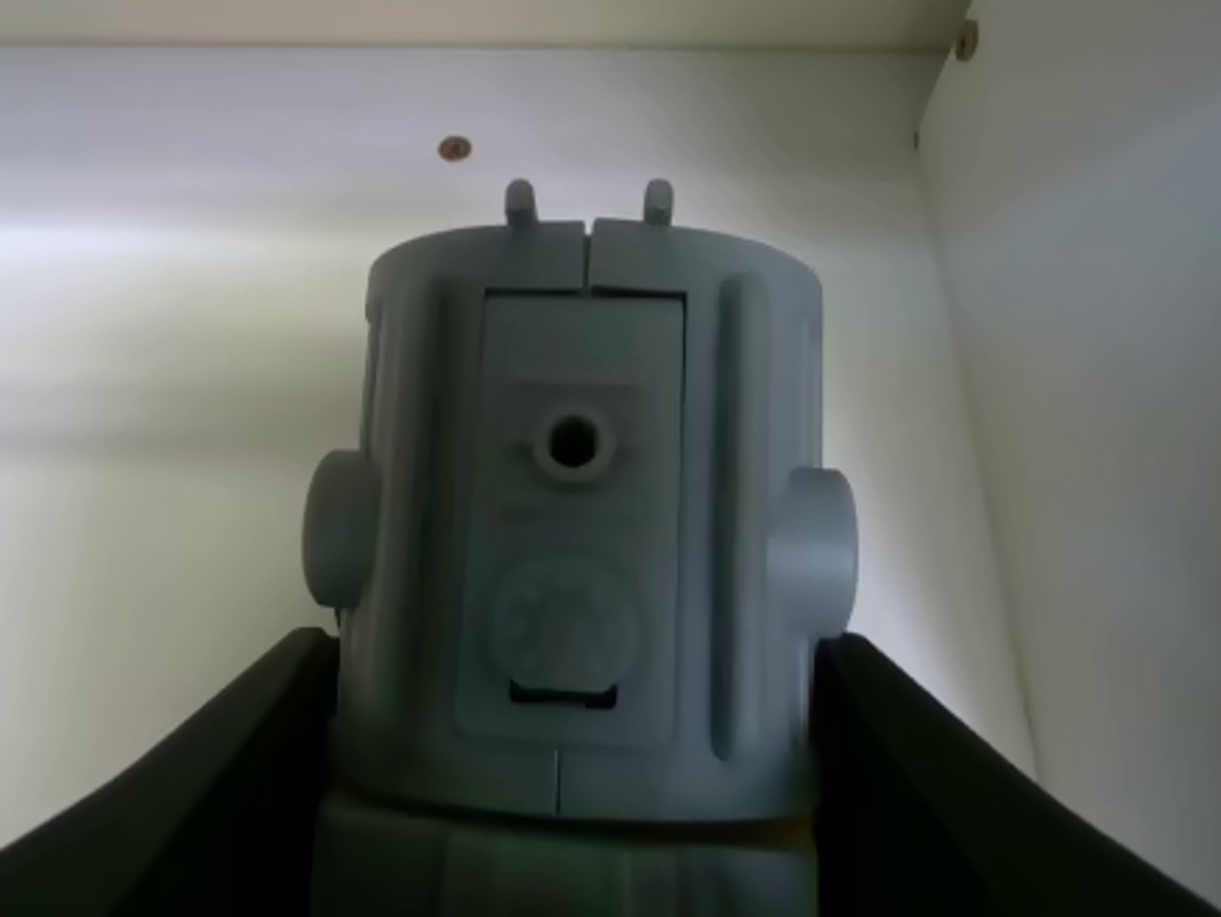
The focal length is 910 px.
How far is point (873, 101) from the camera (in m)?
0.22
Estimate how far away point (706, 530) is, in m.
0.08
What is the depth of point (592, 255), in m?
0.08
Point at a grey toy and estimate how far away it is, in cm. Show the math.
Location: (581, 522)
Endpoints: (305, 547), (854, 547)
Apparent span = 854 - 305 = 549 px
Physical span ≈ 4.8 cm
Distance = focal length · physical span / apparent span = 910 · 4.8 / 549 = 8.0 cm
